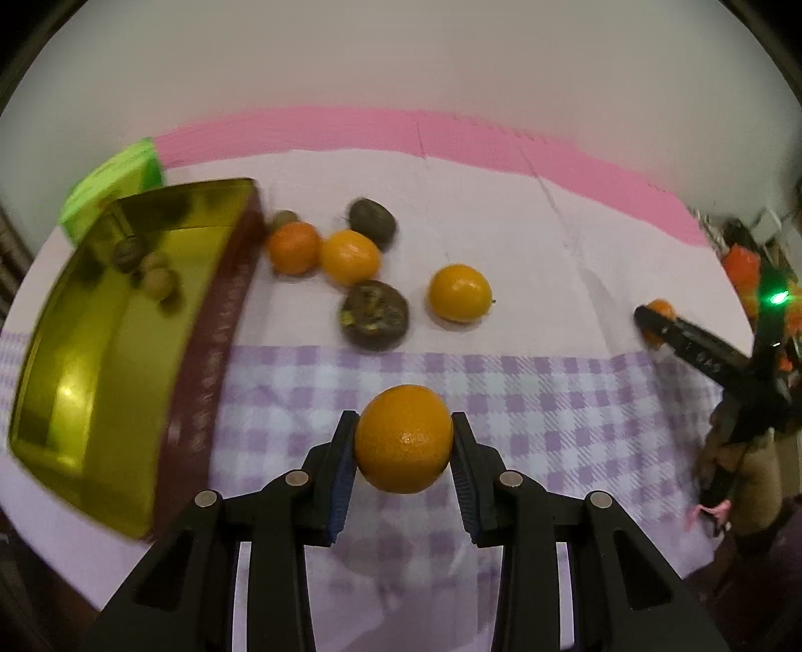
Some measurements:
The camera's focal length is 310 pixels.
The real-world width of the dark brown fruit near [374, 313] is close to 4.1 centimeters.
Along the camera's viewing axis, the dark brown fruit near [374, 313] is 17.2 centimeters out.
